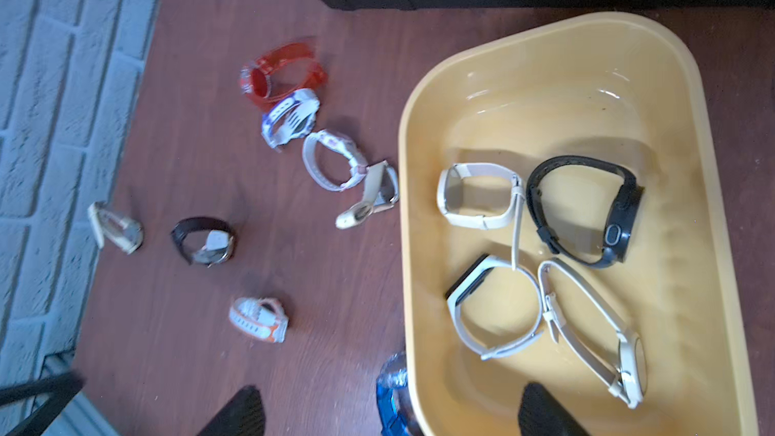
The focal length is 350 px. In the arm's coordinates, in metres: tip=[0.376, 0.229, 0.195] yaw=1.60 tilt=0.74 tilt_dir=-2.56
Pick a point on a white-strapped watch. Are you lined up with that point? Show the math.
White-strapped watch: pixel (624, 378)
Going straight down, the gripper lands at: (502, 318)
Offset right in the picture: about 0.073 m
Offset up in the picture: about -0.027 m
Picture right, in the arm's axes = (cos(yaw), sin(yaw)) = (cos(1.60), sin(1.60)) = (-0.029, 1.000)
Picture up, in the arm's axes = (-sin(yaw), cos(yaw)) = (-1.000, -0.029)
Move = offset right * picture right + offset up * picture up = 0.073 * (-0.029, 1.000) + (-0.027) * (-1.000, -0.029) = (0.025, 0.074) m
New position = tip + move = (0.376, 0.229) + (0.025, 0.074) = (0.401, 0.303) m
Length of the move = sqrt(0.025^2 + 0.074^2) = 0.078 m
Lined up (within 0.02 m)? 0.078 >= 0.02, so no
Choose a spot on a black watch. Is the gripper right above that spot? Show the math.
Black watch: pixel (617, 230)
Going straight down, the gripper lands at: (502, 318)
Offset right in the picture: about 0.073 m
Offset up in the picture: about 0.056 m
Picture right, in the arm's axes = (cos(yaw), sin(yaw)) = (cos(1.60), sin(1.60)) = (-0.029, 1.000)
Picture up, in the arm's axes = (-sin(yaw), cos(yaw)) = (-1.000, -0.029)
Move = offset right * picture right + offset up * picture up = 0.073 * (-0.029, 1.000) + 0.056 * (-1.000, -0.029) = (-0.058, 0.071) m
New position = tip + move = (0.376, 0.229) + (-0.058, 0.071) = (0.318, 0.300) m
Length of the move = sqrt((-0.058)^2 + 0.071^2) = 0.092 m
Lined up (within 0.02 m)? 0.092 >= 0.02, so no
